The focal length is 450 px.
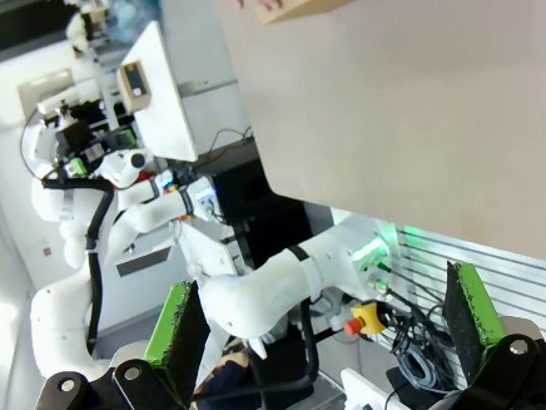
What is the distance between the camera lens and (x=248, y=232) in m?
2.379

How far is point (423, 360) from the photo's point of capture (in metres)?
0.893

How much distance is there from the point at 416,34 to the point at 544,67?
171 mm

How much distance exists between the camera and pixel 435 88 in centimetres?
49.6

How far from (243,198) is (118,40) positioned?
2.497 meters

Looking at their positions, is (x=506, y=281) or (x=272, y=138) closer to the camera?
(x=506, y=281)

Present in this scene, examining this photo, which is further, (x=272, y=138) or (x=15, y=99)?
(x=15, y=99)

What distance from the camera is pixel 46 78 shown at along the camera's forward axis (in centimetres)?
412.1

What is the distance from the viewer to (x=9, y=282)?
351.8 cm

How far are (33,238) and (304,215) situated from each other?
3.221 metres

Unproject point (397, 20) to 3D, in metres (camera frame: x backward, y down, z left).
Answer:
(-0.503, -0.220, -0.148)

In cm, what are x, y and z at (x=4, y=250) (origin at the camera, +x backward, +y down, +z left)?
(-372.0, 44.5, 249.3)

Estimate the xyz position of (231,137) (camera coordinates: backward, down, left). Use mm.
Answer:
(-3013, -448, 282)

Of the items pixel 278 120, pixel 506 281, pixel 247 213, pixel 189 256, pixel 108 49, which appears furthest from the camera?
pixel 108 49

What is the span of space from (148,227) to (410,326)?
45.77 inches

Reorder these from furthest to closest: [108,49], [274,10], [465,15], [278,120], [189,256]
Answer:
[108,49] → [189,256] → [278,120] → [274,10] → [465,15]

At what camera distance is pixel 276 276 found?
83.3 centimetres

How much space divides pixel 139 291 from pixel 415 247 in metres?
4.238

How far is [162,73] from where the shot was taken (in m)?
1.686

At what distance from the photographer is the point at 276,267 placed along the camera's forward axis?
0.855m

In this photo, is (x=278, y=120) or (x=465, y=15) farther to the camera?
(x=278, y=120)

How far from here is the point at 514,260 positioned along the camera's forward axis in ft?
2.107

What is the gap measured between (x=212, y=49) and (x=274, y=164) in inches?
82.85
